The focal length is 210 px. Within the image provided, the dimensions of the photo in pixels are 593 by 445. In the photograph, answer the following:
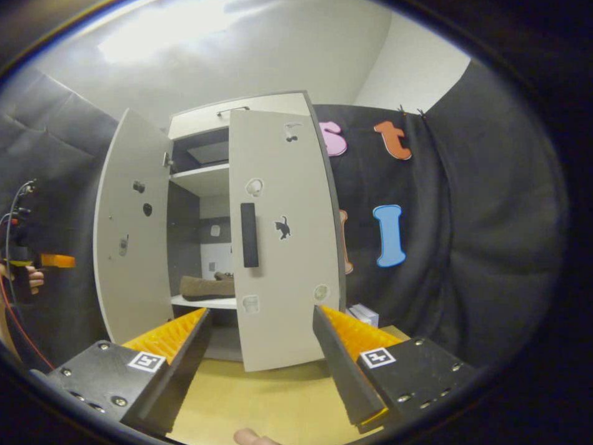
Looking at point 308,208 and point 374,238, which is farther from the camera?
point 374,238

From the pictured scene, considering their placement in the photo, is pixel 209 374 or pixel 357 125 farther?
pixel 357 125

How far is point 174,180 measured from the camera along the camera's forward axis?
55.3cm

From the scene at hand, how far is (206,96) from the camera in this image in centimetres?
147.8

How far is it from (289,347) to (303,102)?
2.845 feet

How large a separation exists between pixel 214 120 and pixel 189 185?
0.29 metres

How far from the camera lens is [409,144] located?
947 mm

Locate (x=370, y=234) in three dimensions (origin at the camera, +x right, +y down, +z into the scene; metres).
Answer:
(0.345, 0.057, 0.879)

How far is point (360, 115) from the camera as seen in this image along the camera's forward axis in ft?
3.18

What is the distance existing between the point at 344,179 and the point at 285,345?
0.80 metres

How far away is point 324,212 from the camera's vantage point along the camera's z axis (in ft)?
1.66

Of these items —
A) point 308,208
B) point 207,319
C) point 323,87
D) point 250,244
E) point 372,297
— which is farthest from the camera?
point 323,87

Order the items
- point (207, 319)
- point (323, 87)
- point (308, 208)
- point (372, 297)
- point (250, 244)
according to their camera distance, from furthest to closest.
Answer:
point (323, 87), point (372, 297), point (308, 208), point (250, 244), point (207, 319)

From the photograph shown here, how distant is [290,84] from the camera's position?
168.3cm

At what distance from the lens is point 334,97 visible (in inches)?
78.60

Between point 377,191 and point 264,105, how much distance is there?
653 millimetres

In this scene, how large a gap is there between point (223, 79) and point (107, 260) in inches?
76.64

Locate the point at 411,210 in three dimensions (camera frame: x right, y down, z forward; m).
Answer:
(0.588, -0.068, 0.897)

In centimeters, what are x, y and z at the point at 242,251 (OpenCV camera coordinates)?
(-11.2, 6.9, 40.1)

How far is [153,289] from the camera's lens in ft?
1.29

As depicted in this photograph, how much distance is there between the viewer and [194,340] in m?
0.09

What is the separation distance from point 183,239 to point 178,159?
0.33 metres

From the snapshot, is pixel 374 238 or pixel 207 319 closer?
pixel 207 319
